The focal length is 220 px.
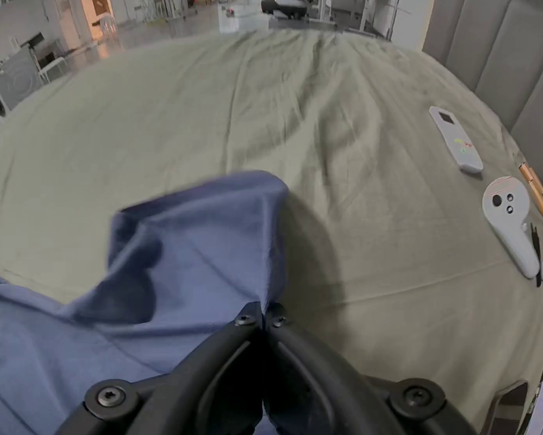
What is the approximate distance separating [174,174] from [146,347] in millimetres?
166

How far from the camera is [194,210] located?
7.06 inches

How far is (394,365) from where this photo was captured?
5.05 inches

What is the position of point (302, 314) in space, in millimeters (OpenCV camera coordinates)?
(23, 70, 152)

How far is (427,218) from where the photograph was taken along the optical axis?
19.1cm

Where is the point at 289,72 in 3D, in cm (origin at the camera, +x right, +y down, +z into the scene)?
(3.3, -25.7, 33.8)

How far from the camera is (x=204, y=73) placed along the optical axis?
34.2 cm

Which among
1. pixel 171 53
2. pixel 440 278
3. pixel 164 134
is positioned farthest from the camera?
pixel 171 53

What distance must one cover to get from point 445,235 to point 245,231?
198mm

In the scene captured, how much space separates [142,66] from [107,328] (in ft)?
1.858

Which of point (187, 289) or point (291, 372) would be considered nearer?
point (291, 372)

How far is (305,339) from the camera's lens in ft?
0.245

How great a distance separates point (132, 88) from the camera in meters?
0.335

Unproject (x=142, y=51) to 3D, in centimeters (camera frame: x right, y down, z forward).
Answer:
(-40.5, -52.3, 48.9)

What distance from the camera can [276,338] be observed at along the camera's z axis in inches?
3.07

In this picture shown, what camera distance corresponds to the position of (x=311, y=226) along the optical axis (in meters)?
0.187

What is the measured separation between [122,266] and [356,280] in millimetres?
191

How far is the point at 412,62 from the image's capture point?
1.422ft

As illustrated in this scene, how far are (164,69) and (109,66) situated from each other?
12.44 inches

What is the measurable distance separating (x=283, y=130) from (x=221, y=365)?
0.243 m

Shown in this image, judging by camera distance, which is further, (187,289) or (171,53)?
(171,53)

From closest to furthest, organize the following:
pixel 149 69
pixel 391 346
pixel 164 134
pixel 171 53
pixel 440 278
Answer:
1. pixel 391 346
2. pixel 440 278
3. pixel 164 134
4. pixel 149 69
5. pixel 171 53
